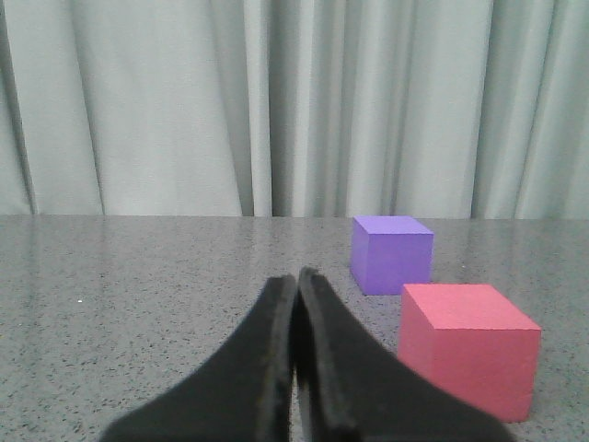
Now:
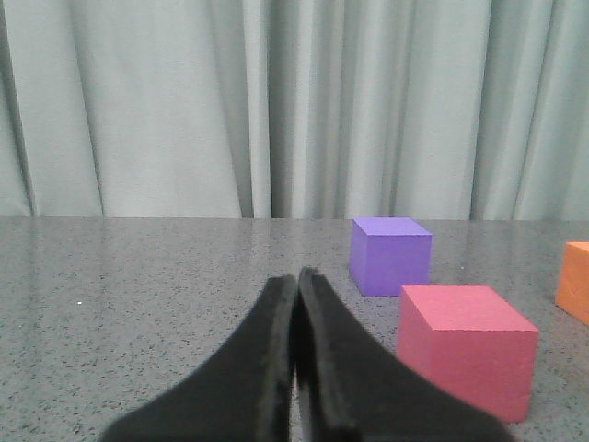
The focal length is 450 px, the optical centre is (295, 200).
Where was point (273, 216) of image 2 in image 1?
[274, 215]
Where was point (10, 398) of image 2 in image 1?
[10, 396]
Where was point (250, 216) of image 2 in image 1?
[251, 215]
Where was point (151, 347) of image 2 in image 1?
[151, 346]
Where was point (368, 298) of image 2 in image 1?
[369, 297]
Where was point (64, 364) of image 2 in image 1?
[64, 362]
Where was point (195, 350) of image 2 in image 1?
[196, 348]
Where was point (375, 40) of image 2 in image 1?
[376, 39]
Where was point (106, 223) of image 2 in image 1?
[106, 221]
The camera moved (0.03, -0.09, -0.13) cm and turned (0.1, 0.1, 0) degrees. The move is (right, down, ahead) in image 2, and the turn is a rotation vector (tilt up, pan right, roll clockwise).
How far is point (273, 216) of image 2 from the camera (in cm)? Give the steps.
Match in image 1: (274, 215)
Lens distortion: small
Without the rotation = (274, 215) rotated by (-0.1, -0.1, 0) degrees = (273, 216)
Disparity in x = 273 - 273 = 0 px, too small to triangulate
Depth by eye: about 70.3 cm
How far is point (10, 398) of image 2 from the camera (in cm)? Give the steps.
Match in image 1: (10, 396)
Lens distortion: small
Without the rotation = (10, 396) rotated by (-0.1, -0.1, 0) degrees = (9, 397)
Disparity in x = 9 - 10 = -1 px, too small to triangulate
Depth by eye: about 26.8 cm
